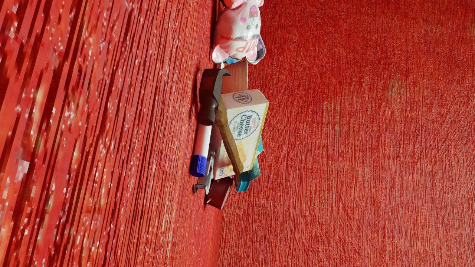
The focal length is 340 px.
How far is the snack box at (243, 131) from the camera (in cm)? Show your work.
Edges: (246, 90), (224, 177)
Physical span across the line of sight ≈ 20.5 cm
Span in the image = √((246 − 224)² + (177 − 90)²) = 90 px
Depth = focal length × physical span / span in the image = 340 × 20.5 / 90 = 77.4 cm
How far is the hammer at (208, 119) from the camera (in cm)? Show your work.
Edges: (224, 68), (235, 172)
Physical span across the line of sight ≈ 19.7 cm
Span in the image = √((235 − 224)² + (172 − 68)²) = 105 px
Depth = focal length × physical span / span in the image = 340 × 19.7 / 105 = 63.8 cm
